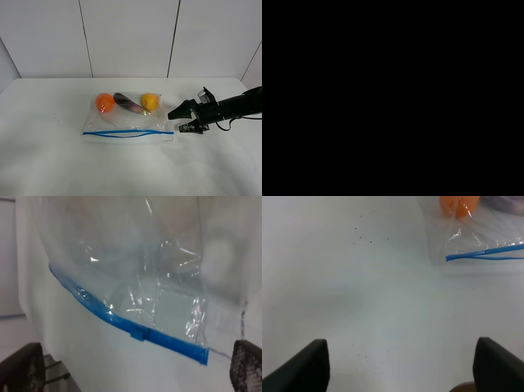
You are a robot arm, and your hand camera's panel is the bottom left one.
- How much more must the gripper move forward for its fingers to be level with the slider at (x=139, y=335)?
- 36 mm
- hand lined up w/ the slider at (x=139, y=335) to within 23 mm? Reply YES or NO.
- YES
